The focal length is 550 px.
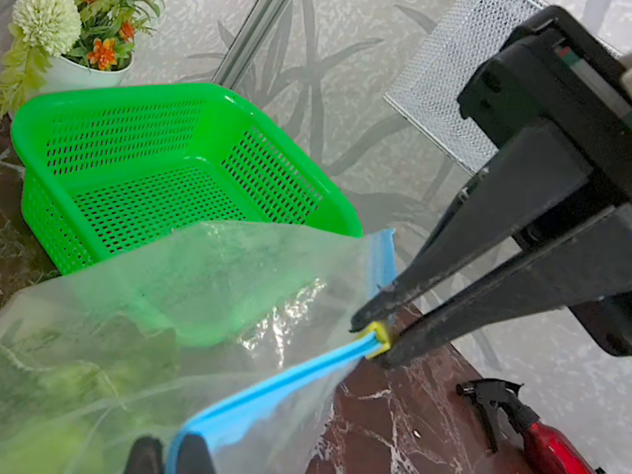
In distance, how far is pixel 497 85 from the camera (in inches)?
7.68

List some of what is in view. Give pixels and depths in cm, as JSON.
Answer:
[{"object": "yellow slider", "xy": [382, 339], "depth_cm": 18.7}]

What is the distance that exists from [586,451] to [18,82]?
0.811m

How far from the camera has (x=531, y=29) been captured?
184 mm

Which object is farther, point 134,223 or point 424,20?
point 424,20

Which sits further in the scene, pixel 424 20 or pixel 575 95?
pixel 424 20

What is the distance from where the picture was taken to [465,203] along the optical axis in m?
0.181

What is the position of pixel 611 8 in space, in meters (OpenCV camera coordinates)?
(0.335, -0.258, 0.726)

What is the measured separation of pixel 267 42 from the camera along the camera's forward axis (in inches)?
35.97

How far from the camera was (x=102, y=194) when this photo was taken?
22.40 inches

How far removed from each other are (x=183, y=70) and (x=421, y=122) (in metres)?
0.383

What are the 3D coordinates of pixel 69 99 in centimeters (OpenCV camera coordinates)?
(-23.5, -12.2, 47.9)

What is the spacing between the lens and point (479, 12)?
72.3 centimetres

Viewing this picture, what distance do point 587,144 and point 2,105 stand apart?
1.436ft

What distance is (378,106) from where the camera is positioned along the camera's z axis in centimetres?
86.5

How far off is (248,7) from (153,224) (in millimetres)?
452

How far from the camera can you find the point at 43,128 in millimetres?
462
